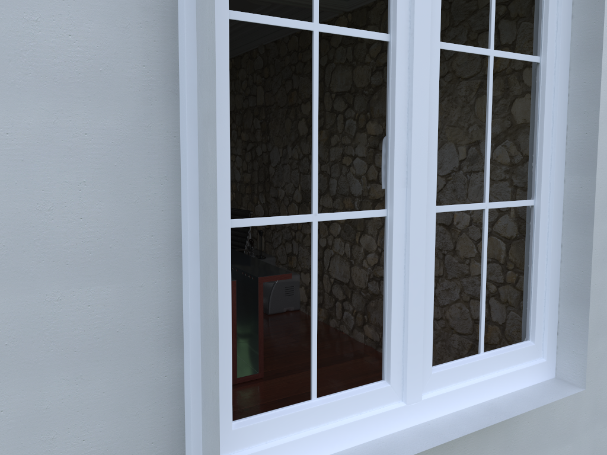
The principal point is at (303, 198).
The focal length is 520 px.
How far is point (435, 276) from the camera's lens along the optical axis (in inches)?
144

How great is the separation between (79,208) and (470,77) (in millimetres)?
2705

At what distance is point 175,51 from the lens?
140 centimetres

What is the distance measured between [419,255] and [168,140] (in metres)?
0.87

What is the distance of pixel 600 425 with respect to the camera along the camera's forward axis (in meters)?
2.59

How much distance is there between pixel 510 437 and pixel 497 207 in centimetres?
104

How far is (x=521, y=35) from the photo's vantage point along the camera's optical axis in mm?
2979

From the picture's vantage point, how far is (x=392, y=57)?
1628 millimetres

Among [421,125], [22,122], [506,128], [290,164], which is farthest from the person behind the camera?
[290,164]

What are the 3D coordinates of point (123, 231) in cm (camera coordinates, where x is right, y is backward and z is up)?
(-47, -136, -9)

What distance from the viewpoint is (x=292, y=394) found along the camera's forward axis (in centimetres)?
348

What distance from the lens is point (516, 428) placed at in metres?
2.26

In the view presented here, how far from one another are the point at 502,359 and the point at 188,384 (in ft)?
4.03

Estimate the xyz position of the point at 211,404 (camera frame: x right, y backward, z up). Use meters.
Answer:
(-0.23, -1.30, -0.51)

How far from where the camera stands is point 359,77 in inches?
170

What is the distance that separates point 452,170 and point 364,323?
62.6 inches

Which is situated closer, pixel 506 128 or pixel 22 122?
pixel 22 122

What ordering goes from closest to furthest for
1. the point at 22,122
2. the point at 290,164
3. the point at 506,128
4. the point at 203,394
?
the point at 22,122, the point at 203,394, the point at 506,128, the point at 290,164

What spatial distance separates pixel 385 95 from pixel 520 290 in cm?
177

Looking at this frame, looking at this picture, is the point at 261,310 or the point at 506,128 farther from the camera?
the point at 261,310

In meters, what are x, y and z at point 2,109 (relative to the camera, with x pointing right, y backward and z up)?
(-0.69, -1.21, 0.20)

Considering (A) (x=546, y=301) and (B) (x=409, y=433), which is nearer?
(B) (x=409, y=433)

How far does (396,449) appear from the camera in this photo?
1.61 metres
